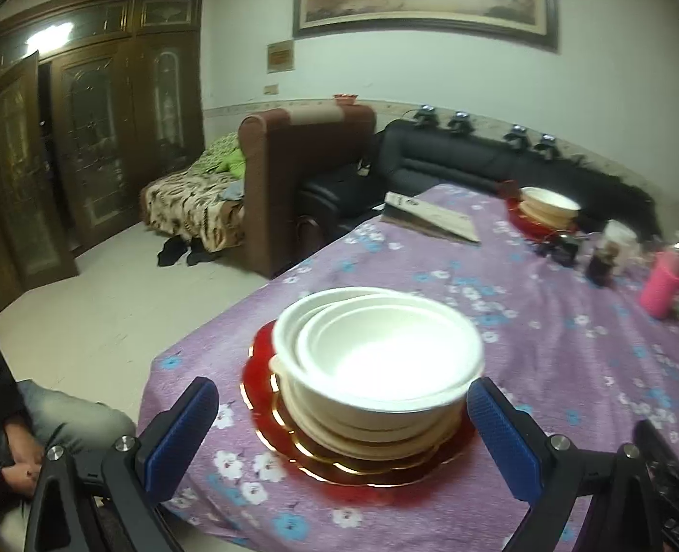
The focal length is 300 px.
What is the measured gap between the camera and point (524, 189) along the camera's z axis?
57.2 cm

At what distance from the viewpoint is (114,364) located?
1091 mm

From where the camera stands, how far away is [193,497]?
162 mm

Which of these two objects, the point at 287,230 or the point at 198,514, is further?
the point at 287,230

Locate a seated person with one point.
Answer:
(3, 400)

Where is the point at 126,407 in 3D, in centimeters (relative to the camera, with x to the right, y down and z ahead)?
(-90.0, 53.3, 92.2)

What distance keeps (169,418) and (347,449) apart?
12.4cm

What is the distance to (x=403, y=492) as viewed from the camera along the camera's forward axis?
0.550ft

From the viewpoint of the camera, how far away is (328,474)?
0.153 metres

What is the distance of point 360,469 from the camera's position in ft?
0.527

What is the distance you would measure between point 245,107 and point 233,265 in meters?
1.631

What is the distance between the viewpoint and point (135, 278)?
1653 millimetres

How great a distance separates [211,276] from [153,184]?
118.0 cm

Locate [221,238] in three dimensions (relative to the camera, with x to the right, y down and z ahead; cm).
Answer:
(-67.8, -22.1, 161.4)

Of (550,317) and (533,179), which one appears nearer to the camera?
(550,317)

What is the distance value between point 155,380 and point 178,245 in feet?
6.206

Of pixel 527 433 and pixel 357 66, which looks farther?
pixel 357 66

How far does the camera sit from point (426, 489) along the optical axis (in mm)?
170
